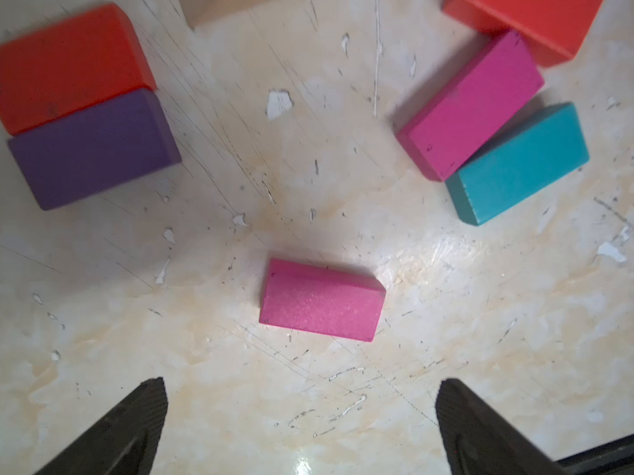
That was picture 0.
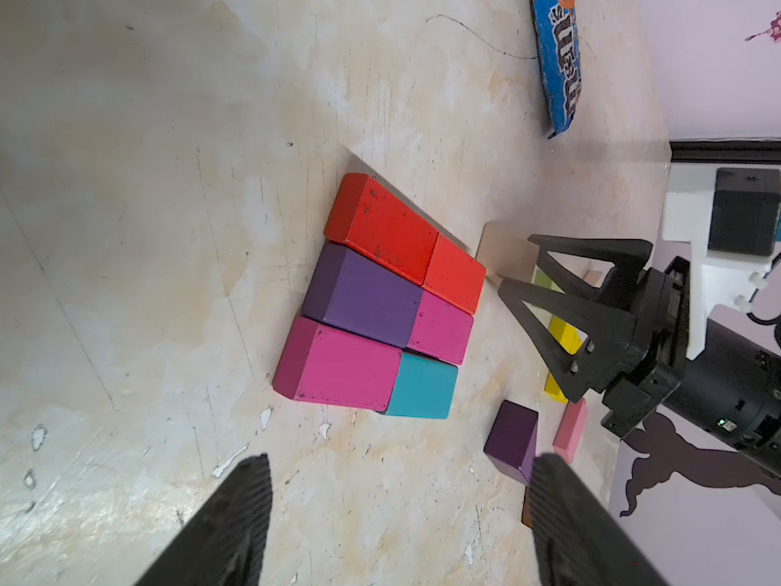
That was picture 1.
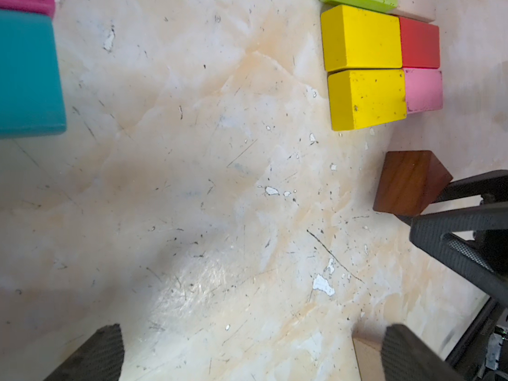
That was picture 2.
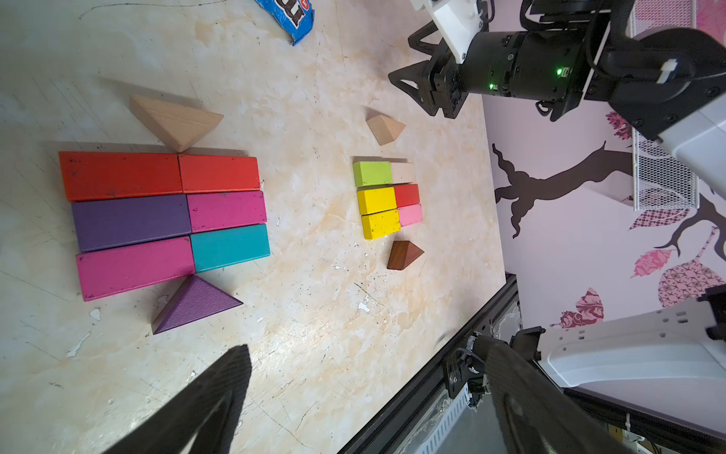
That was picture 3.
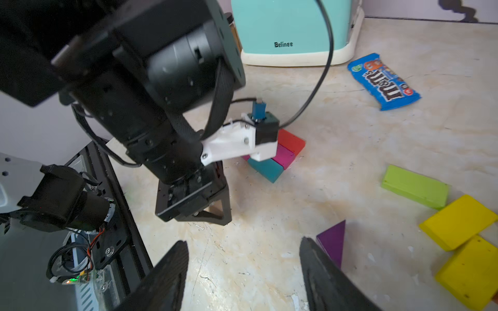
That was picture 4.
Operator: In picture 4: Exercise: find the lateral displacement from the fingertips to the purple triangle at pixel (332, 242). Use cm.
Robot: 10.5 centimeters right
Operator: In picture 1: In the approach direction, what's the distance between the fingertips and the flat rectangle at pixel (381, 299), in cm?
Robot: 10.4 centimeters
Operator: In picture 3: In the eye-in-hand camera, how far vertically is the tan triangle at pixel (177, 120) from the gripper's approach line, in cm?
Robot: 6.4 centimeters up
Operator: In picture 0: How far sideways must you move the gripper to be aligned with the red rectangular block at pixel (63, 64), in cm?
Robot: 9.3 centimeters left
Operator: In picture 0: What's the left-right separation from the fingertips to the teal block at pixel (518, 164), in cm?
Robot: 10.5 centimeters right
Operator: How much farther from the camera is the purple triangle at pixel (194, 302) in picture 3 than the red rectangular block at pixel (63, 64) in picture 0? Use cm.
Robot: 6.8 centimeters
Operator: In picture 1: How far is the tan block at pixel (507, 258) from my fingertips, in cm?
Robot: 22.3 centimeters
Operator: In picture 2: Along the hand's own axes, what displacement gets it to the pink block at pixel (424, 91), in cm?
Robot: 12.5 centimeters right, 3.5 centimeters up, 15.7 centimeters forward
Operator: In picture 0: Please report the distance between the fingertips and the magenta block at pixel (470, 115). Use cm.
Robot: 13.3 centimeters
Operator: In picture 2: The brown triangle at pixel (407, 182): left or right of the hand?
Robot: right
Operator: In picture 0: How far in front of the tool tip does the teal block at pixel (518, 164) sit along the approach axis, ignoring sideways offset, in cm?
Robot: 7.5 centimeters
